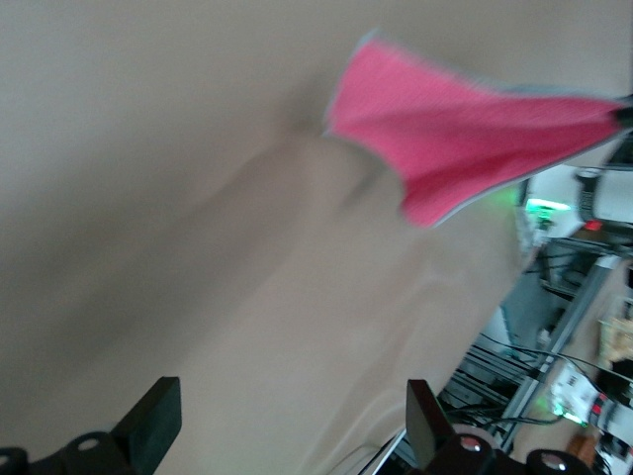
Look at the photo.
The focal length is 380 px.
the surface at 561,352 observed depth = 1.444 m
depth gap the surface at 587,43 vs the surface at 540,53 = 0.140 m
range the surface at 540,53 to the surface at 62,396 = 1.074 m
